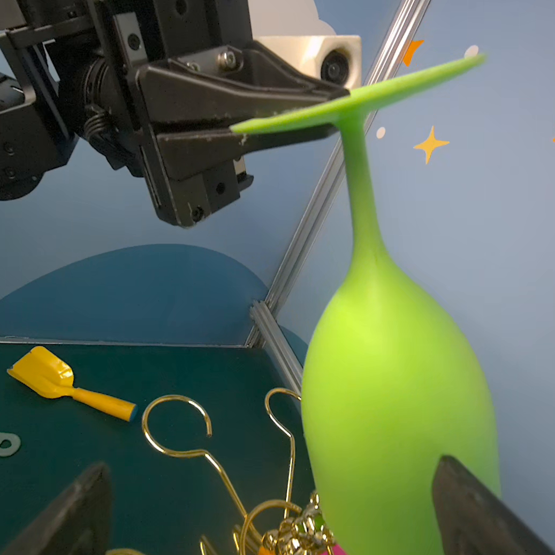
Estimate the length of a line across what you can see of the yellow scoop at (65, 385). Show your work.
Real size ≈ 17.2 cm
Opposite edges: (21, 358), (113, 416)
Apparent size = √((113 − 21)² + (416 − 358)²) = 109 px
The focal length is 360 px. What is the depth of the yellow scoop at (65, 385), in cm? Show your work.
Distance = focal length × real size / apparent size = 360 × 17.2 / 109 = 56.8 cm
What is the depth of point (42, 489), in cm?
46.9
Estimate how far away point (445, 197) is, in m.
0.557
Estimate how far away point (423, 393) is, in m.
0.108
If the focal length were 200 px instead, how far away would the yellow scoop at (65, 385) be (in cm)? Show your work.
Distance = focal length × real size / apparent size = 200 × 17.2 / 109 = 31.6 cm
